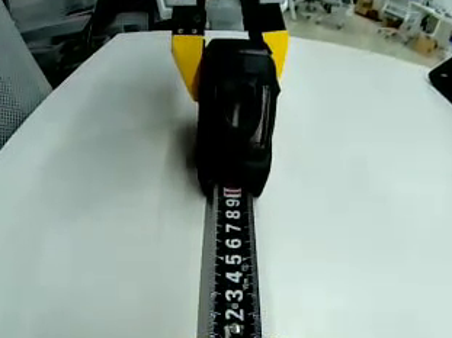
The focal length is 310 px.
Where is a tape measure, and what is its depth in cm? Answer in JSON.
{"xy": [234, 335], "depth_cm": 12.2}
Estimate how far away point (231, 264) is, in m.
0.149
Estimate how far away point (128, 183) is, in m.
0.203
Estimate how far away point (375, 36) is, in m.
3.309
